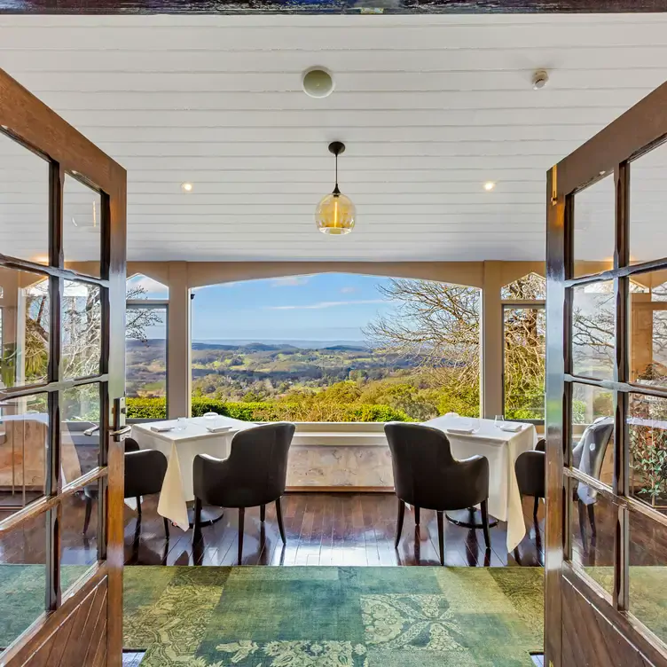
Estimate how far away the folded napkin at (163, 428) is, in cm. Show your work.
Endpoints: (150, 429), (174, 428)
True size: about 19.6 cm
Size in the image = sqrt((174 - 150)^2 + (429 - 428)^2) = 24 px
Focal length: about 400 px
Depth = focal length * true size / size in the image = 400 * 19.6 / 24 = 326.7 cm
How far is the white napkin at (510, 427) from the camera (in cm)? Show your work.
Endpoints: (500, 425), (522, 428)
True size: about 18.6 cm
Size in the image = sqrt((522 - 500)^2 + (428 - 425)^2) = 22 px
Depth = focal length * true size / size in the image = 400 * 18.6 / 22 = 338.2 cm
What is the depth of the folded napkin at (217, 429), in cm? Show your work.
Endpoints: (207, 430), (232, 428)
True size: about 20.6 cm
Size in the image = sqrt((232 - 207)^2 + (430 - 428)^2) = 25 px
Depth = focal length * true size / size in the image = 400 * 20.6 / 25 = 329.6 cm
